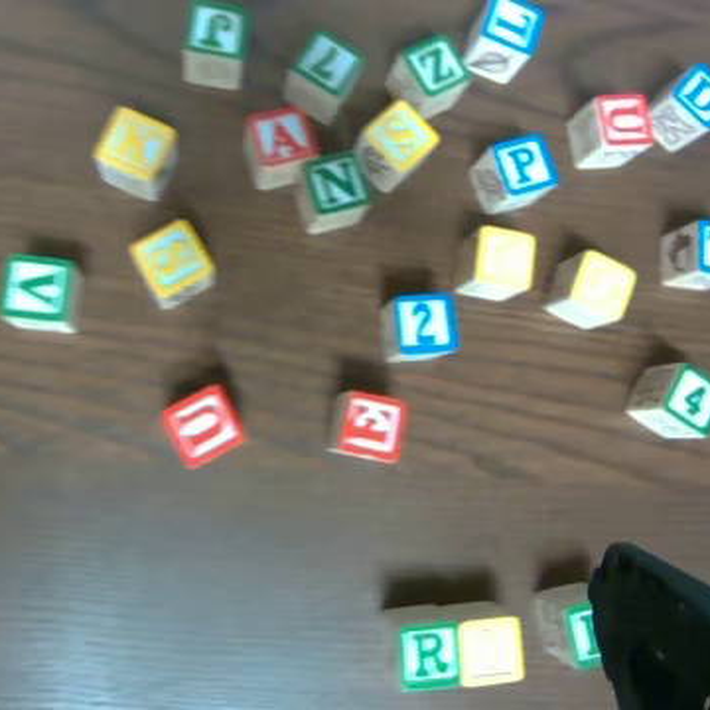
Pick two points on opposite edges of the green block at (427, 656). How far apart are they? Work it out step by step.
Real size: about 3.0 cm
Edges: (398, 659), (459, 653)
Apparent size = sqrt((459 - 398)^2 + (659 - 653)^2) = 61 px
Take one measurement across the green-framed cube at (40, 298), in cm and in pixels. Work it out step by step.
Real size: about 3.4 cm
Edges: (37, 330), (45, 257)
Apparent size = sqrt((45 - 37)^2 + (330 - 257)^2) = 73 px
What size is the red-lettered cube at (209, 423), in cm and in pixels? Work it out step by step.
Real size: about 3.2 cm
Edges: (172, 442), (234, 411)
Apparent size = sqrt((234 - 172)^2 + (442 - 411)^2) = 69 px
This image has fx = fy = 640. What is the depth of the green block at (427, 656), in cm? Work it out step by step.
Depth = focal length * real size / apparent size = 640 * 3.0 / 61 = 31.5 cm
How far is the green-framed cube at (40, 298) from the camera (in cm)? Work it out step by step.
Depth = focal length * real size / apparent size = 640 * 3.4 / 73 = 29.8 cm
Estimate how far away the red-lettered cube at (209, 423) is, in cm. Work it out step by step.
Depth = focal length * real size / apparent size = 640 * 3.2 / 69 = 29.7 cm
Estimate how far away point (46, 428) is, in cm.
32.0
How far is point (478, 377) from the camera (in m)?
0.352
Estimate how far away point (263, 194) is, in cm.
35.0
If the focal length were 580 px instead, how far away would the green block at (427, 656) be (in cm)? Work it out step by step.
Depth = focal length * real size / apparent size = 580 * 3.0 / 61 = 28.5 cm
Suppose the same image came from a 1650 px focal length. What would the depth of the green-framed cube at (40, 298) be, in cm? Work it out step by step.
Depth = focal length * real size / apparent size = 1650 * 3.4 / 73 = 76.8 cm
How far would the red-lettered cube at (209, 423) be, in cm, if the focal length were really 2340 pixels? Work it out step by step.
Depth = focal length * real size / apparent size = 2340 * 3.2 / 69 = 108.5 cm
